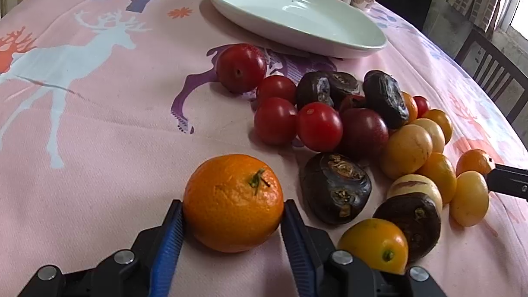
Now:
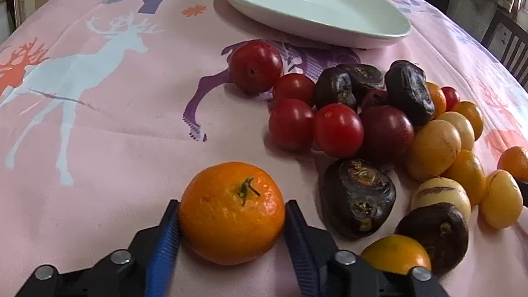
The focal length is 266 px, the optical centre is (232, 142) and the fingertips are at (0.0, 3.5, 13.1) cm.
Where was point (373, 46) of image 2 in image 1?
[350, 56]
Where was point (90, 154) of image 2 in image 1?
[80, 139]
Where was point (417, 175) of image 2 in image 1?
[390, 173]
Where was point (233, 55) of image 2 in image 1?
[220, 56]
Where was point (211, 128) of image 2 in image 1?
[198, 122]
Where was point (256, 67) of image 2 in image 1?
[243, 68]
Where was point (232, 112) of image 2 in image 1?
[218, 108]
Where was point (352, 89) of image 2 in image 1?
[330, 93]
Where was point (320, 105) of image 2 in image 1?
[301, 104]
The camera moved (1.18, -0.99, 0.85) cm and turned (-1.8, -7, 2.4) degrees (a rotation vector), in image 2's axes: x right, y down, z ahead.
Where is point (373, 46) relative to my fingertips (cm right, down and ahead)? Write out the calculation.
In image 1: (350, 56)
Lens distortion: too large to triangulate
Estimated depth ≈ 23.3 cm
Right of the camera ≈ 14.5 cm
Down from the camera ≈ -9.8 cm
Offset = (right, down, depth) - fingertips = (14.5, -9.8, 23.3) - (0.0, 3.5, 13.1) = (14.5, -13.3, 10.2) cm
Would the fingertips close on that exact spot? no
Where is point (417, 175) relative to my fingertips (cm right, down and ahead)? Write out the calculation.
In image 1: (390, 173)
Lens distortion: too large to triangulate
Estimated depth ≈ 13.8 cm
Right of the camera ≈ 11.7 cm
Down from the camera ≈ 2.1 cm
Offset = (right, down, depth) - fingertips = (11.7, 2.1, 13.8) - (0.0, 3.5, 13.1) = (11.7, -1.4, 0.7) cm
Would the fingertips close on that exact spot? no
